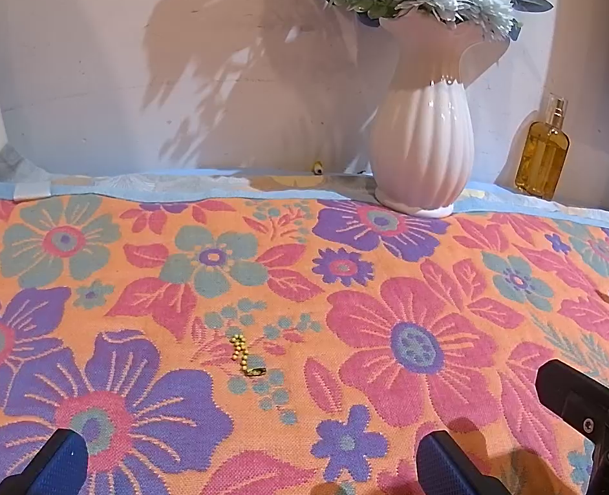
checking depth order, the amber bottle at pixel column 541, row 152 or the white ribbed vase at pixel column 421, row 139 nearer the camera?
white ribbed vase

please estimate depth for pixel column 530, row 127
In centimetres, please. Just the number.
42.6

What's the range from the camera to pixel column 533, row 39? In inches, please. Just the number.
14.4

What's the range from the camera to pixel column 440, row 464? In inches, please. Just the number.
3.3

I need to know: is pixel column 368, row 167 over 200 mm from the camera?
Yes.

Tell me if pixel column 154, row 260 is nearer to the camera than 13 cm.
No.

